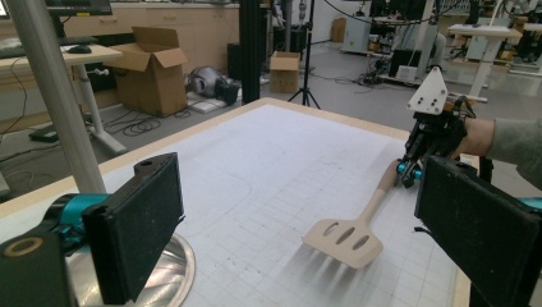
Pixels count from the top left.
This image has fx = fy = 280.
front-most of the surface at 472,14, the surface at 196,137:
The surface at 196,137
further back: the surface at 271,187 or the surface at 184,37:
The surface at 184,37
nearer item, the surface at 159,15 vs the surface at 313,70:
The surface at 159,15
